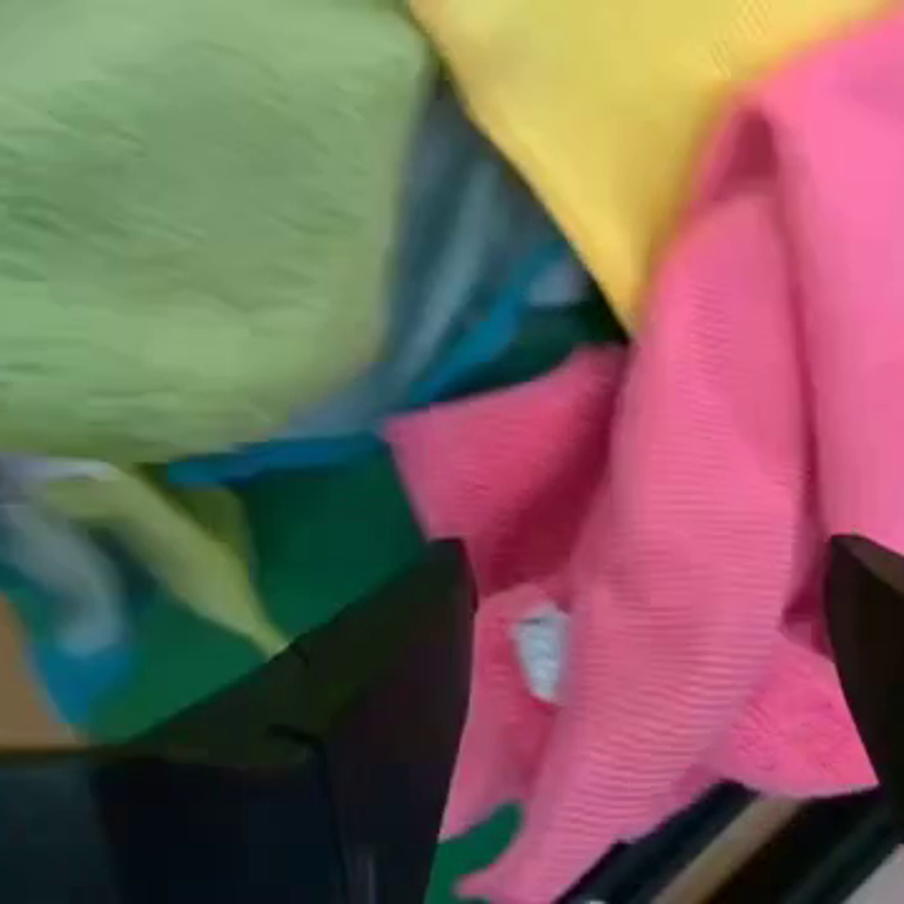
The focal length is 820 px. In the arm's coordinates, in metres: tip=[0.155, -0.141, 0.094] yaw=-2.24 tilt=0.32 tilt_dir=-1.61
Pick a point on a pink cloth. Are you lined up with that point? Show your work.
Pink cloth: pixel (646, 480)
Spot straight below the gripper: (519, 469)
Error right in the image ≈ 0.022 m
Error up in the image ≈ 0.001 m
Image right, in the arm's axes = (cos(yaw), sin(yaw)) = (cos(-2.24), sin(-2.24)) = (-0.620, -0.784)
Image up, in the arm's axes = (-sin(yaw), cos(yaw)) = (0.784, -0.620)
Move = error right × image right + error up × image up = 0.022 × (-0.620, -0.784) + 0.001 × (0.784, -0.620) = (-0.013, -0.018) m
New position = tip + move = (0.155, -0.141) + (-0.013, -0.018) = (0.142, -0.159) m
Distance to move = √((-0.013)² + (-0.018)²) = 0.022 m
Lined up (within 0.02 m)? 0.022 ≥ 0.02, so no
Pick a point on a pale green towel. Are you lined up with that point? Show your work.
Pale green towel: pixel (3, 146)
Spot straight below the gripper: (519, 469)
Error right in the image ≈ -0.079 m
Error up in the image ≈ 0.057 m
Image right, in the arm's axes = (cos(yaw), sin(yaw)) = (cos(-2.24), sin(-2.24)) = (-0.620, -0.784)
Image up, in the arm's axes = (-sin(yaw), cos(yaw)) = (0.784, -0.620)
Move = error right × image right + error up × image up = -0.079 × (-0.620, -0.784) + 0.057 × (0.784, -0.620) = (0.094, 0.027) m
New position = tip + move = (0.155, -0.141) + (0.094, 0.027) = (0.249, -0.114) m
Distance to move = √(0.094² + 0.027²) = 0.098 m
Lined up (within 0.02 m)? 0.098 ≥ 0.02, so no
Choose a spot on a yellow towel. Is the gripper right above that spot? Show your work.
Yellow towel: pixel (601, 79)
Spot straight below the gripper: (519, 469)
Error right in the image ≈ 0.017 m
Error up in the image ≈ 0.085 m
Image right, in the arm's axes = (cos(yaw), sin(yaw)) = (cos(-2.24), sin(-2.24)) = (-0.620, -0.784)
Image up, in the arm's axes = (-sin(yaw), cos(yaw)) = (0.784, -0.620)
Move = error right × image right + error up × image up = 0.017 × (-0.620, -0.784) + 0.085 × (0.784, -0.620) = (0.056, -0.066) m
New position = tip + move = (0.155, -0.141) + (0.056, -0.066) = (0.211, -0.207) m
Distance to move = √(0.056² + (-0.066)²) = 0.087 m
Lined up (within 0.02 m)? 0.087 ≥ 0.02, so no
